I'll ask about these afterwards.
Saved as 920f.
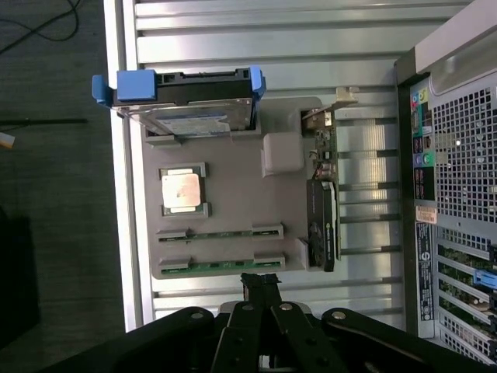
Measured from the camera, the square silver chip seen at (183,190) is 351mm away.
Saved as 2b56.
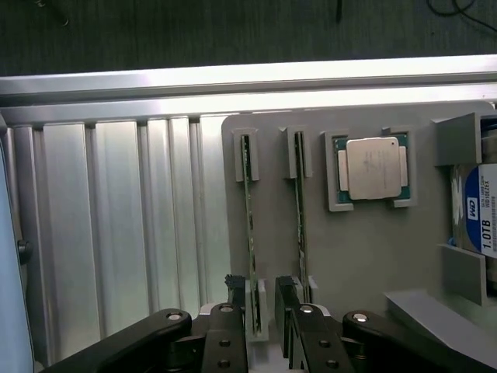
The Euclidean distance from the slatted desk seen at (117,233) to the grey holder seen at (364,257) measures 189mm.
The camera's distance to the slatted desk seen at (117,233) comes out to 234mm.
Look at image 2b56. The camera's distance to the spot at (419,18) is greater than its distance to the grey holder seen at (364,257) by 856mm.
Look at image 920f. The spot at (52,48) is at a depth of 1200mm.
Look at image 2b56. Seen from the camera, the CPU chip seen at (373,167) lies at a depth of 215mm.
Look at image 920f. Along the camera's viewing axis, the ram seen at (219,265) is 358mm out.
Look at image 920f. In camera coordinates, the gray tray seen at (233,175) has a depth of 365mm.
